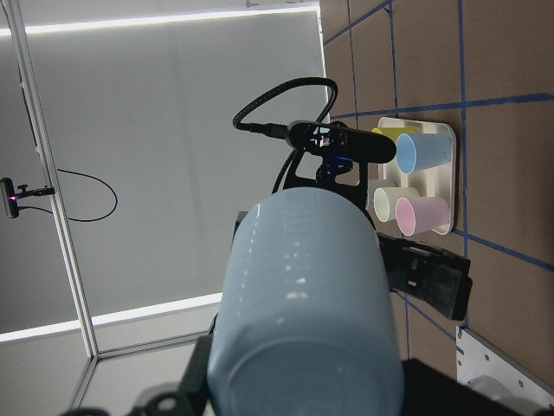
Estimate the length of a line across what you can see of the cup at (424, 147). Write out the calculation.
True span ≈ 6.3 cm
Edges: (424, 133), (424, 168)
Span in pixels = 168 - 133 = 35 px
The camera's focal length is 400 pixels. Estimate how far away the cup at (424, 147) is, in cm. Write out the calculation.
Distance = focal length × true span / span in pixels = 400 × 6.3 / 35 = 72.0 cm
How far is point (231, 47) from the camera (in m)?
2.162
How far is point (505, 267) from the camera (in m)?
0.666
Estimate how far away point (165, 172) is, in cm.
225.2
